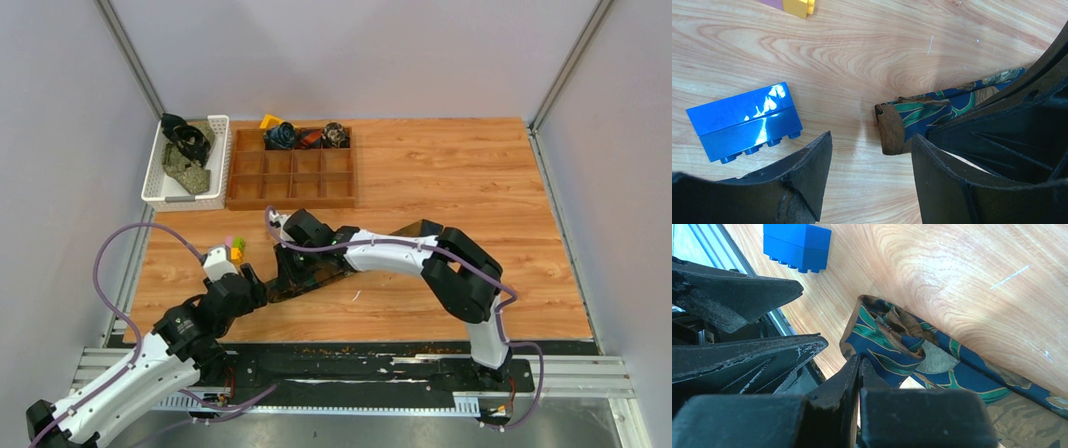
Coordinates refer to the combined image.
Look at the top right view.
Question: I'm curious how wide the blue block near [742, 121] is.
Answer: about 4.3 centimeters

